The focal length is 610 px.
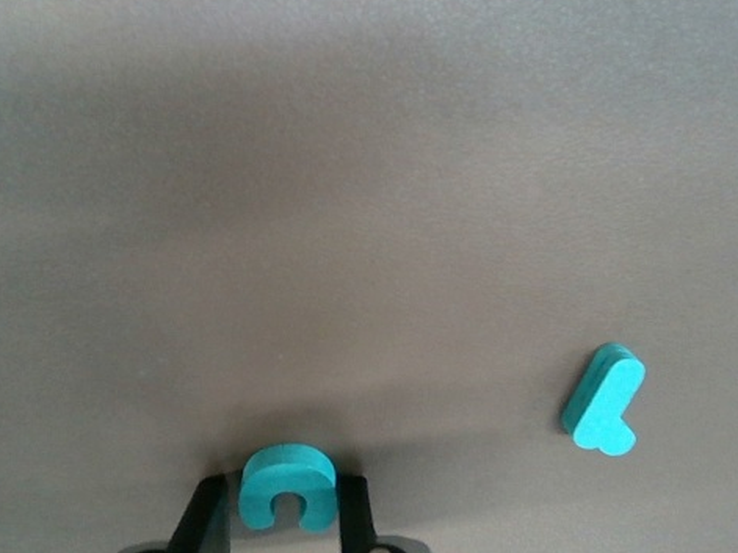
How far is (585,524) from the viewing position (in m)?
0.171

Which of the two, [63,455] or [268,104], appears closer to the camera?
[268,104]

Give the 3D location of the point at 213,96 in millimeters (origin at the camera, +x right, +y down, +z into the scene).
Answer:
(-31, -36, 118)

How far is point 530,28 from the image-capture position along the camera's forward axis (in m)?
0.121

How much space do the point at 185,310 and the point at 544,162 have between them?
8.4 cm

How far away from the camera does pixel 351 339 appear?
142 mm

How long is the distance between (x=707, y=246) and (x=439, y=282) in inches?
2.42

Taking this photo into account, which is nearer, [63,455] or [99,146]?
[99,146]

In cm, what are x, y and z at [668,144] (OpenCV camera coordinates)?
(6.3, -2.8, 13.3)

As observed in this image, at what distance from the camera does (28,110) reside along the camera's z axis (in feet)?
0.376

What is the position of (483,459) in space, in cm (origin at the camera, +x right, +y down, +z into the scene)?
(2.9, 4.8, 15.9)

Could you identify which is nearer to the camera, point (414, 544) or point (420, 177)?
point (420, 177)

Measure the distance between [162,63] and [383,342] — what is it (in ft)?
0.251

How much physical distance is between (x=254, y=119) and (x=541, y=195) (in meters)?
0.063

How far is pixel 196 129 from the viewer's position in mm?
120

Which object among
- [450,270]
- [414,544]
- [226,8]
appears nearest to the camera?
[226,8]

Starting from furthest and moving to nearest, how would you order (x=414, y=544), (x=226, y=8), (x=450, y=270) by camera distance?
1. (x=414, y=544)
2. (x=450, y=270)
3. (x=226, y=8)

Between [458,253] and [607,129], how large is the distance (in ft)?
0.130

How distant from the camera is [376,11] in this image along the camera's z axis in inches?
4.57

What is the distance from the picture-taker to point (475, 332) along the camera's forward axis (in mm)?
145

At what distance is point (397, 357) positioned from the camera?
0.145m

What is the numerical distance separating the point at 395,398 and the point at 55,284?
0.083 meters

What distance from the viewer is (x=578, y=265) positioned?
141 millimetres
